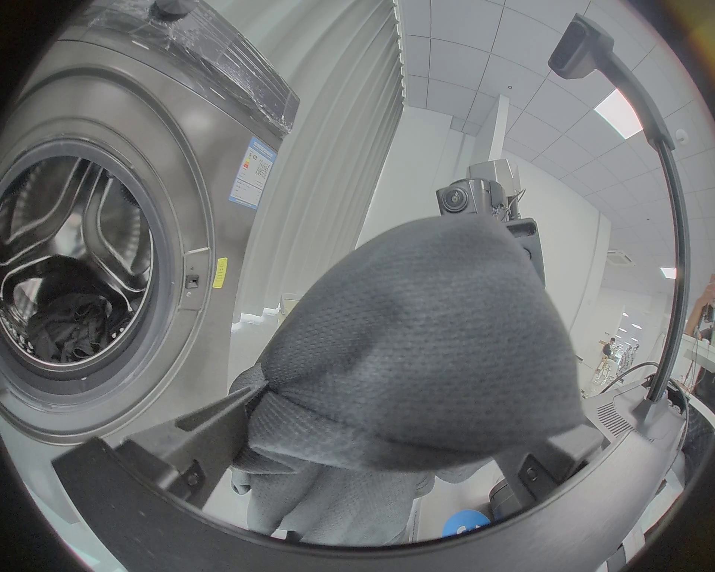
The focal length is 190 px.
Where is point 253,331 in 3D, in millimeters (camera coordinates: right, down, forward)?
(-567, 249, 968)

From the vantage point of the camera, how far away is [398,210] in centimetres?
235.6

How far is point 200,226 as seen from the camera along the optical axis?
227 millimetres

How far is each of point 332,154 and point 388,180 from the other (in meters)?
1.35

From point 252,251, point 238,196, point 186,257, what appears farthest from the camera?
point 252,251

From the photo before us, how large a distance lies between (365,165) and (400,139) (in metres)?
0.99

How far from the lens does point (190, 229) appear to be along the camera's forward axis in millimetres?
215

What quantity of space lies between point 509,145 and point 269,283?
3502 millimetres

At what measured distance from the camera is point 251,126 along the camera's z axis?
21.8cm

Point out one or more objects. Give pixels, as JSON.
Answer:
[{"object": "garment", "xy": [417, 350]}]

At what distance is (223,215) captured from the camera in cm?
25.4

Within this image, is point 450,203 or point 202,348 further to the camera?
point 202,348

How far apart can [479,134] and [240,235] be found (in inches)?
126.42

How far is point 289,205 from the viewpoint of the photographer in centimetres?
101.2

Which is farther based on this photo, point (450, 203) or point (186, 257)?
point (186, 257)

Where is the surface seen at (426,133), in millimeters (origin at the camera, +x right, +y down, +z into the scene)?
(950, -2065, 2104)

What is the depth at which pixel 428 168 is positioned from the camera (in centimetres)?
220.5

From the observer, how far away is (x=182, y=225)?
201 millimetres
